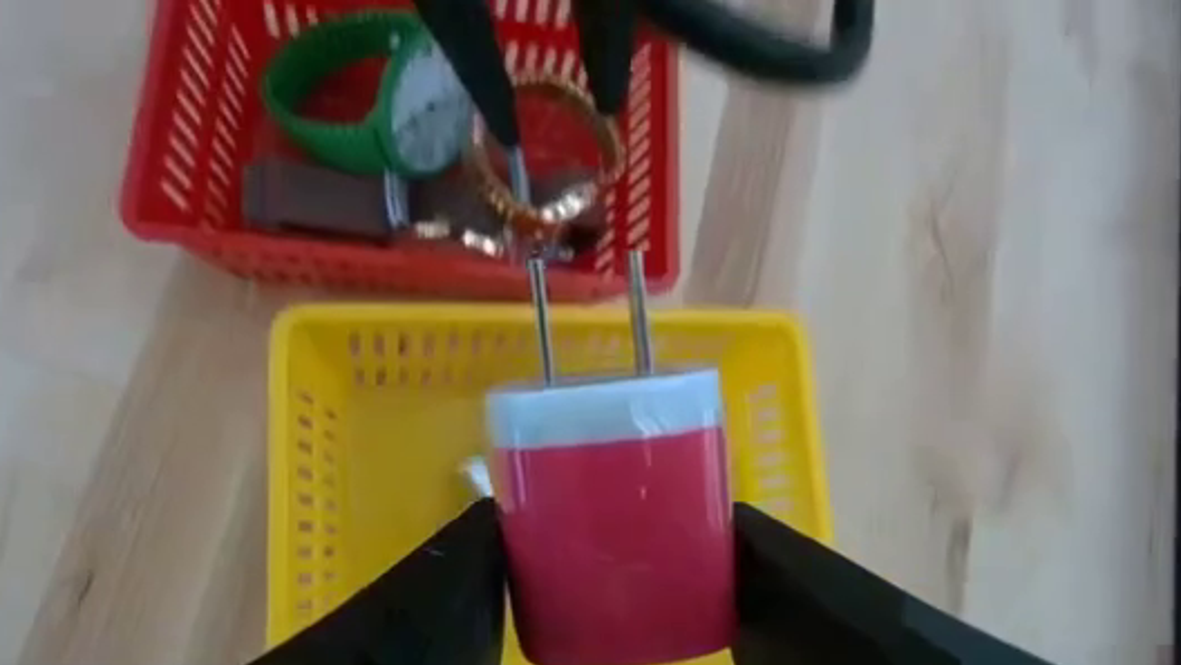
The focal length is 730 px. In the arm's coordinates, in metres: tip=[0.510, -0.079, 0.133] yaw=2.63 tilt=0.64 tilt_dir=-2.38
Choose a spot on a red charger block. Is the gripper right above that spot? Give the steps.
Red charger block: at (616, 527)
Spot straight below the gripper: (613, 530)
Offset right in the image: about -0.006 m
Offset up in the image: about -0.001 m
Image right, in the arm's axes = (cos(yaw), sin(yaw)) = (cos(2.63), sin(2.63)) = (-0.872, 0.490)
Image up, in the arm's axes = (-sin(yaw), cos(yaw)) = (-0.490, -0.872)
Move = offset right * image right + offset up * image up = -0.006 * (-0.872, 0.490) + (-0.001) * (-0.490, -0.872) = (0.006, -0.002) m
New position = tip + move = (0.510, -0.079) + (0.006, -0.002) = (0.516, -0.081) m
Distance to move = sqrt(0.006^2 + (-0.002)^2) = 0.006 m
Lined up (within 0.02 m)? 0.006 < 0.02, so yes
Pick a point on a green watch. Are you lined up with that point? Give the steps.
Green watch: at (354, 90)
Spot straight below the gripper: (613, 530)
Offset right in the image: about -0.053 m
Offset up in the image: about 0.163 m
Image right, in the arm's axes = (cos(yaw), sin(yaw)) = (cos(2.63), sin(2.63)) = (-0.872, 0.490)
Image up, in the arm's axes = (-sin(yaw), cos(yaw)) = (-0.490, -0.872)
Move = offset right * image right + offset up * image up = -0.053 * (-0.872, 0.490) + 0.163 * (-0.490, -0.872) = (-0.034, -0.168) m
New position = tip + move = (0.510, -0.079) + (-0.034, -0.168) = (0.476, -0.247) m
Distance to move = sqrt((-0.034)^2 + (-0.168)^2) = 0.171 m
Lined up (within 0.02 m)? 0.171 >= 0.02, so no
